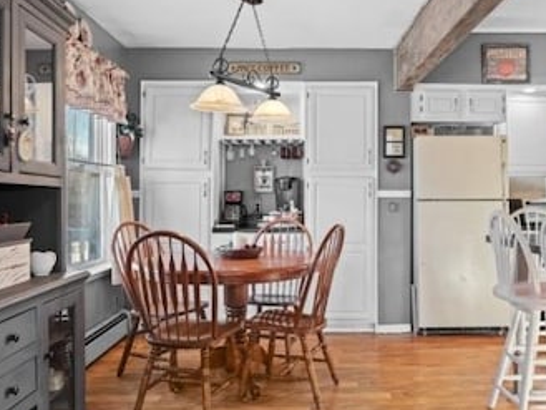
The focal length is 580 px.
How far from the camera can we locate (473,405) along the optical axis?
10.2 feet

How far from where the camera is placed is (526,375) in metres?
2.73

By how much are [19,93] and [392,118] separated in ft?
11.2

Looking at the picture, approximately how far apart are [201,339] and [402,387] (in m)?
1.31

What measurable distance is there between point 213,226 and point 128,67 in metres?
1.58

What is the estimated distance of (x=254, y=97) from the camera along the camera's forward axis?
18.0 ft

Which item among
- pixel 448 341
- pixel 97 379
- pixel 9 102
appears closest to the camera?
pixel 9 102

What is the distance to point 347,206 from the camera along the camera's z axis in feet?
16.1

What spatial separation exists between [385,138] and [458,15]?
1.98m

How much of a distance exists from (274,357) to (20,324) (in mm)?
1976

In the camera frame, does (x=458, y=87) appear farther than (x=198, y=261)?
Yes

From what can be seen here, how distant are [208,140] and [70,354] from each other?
2737 mm

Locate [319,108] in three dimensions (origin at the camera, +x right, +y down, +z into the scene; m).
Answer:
(0.41, -0.83, 4.94)

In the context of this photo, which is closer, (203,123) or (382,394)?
(382,394)

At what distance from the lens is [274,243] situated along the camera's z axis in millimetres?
4397

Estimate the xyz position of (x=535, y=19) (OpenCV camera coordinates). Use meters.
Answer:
(2.06, -1.46, 4.38)

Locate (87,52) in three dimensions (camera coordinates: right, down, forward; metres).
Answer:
(-1.18, -0.97, 3.73)

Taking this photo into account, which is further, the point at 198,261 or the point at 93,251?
the point at 93,251

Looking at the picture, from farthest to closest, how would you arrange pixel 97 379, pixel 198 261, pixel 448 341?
pixel 448 341
pixel 97 379
pixel 198 261

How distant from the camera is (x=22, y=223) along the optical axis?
240 cm

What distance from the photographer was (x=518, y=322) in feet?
9.81

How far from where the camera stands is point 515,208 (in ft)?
16.3

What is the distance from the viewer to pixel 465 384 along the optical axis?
11.3 ft
